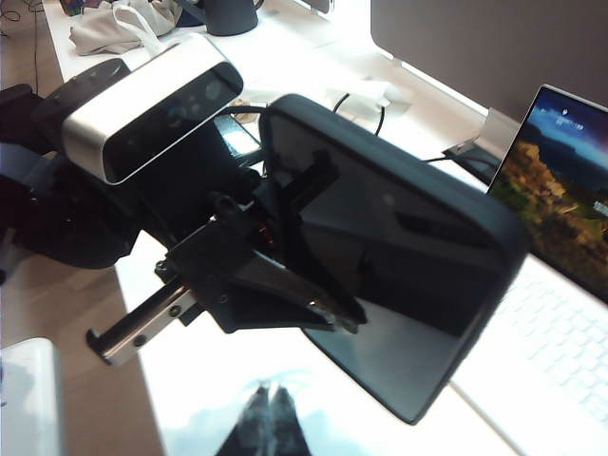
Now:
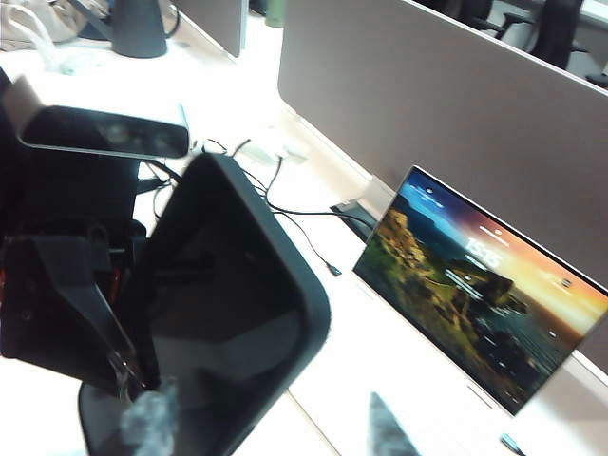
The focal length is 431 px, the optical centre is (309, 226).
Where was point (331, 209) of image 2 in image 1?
[443, 154]
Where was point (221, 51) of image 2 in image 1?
[310, 10]
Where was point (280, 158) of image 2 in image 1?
[382, 107]
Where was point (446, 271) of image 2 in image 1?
[595, 203]
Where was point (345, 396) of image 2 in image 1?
[482, 349]
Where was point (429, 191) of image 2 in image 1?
[565, 112]
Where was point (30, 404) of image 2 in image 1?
[180, 364]
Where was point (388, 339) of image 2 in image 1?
[526, 287]
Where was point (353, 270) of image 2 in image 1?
hidden
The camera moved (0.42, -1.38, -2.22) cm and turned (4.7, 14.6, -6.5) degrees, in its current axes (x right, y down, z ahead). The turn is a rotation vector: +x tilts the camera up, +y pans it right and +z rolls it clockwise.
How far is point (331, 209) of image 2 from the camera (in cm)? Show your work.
Same point in image 1: (443, 154)
Lens distortion: small
With the camera's turn undone = (443, 154) rotated by (-4.7, -14.6, 6.5) degrees = (333, 201)
Parallax in y = 201 - 209 = -8 px, too small to triangulate
Depth by eye: about 83.0 cm
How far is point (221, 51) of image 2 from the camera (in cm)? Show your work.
Same point in image 1: (310, 10)
Lens distortion: small
With the camera's turn undone = (310, 10) rotated by (-4.7, -14.6, 6.5) degrees = (223, 43)
Parallax in y = 43 - 51 = -8 px, too small to triangulate
Depth by eye: about 132.7 cm
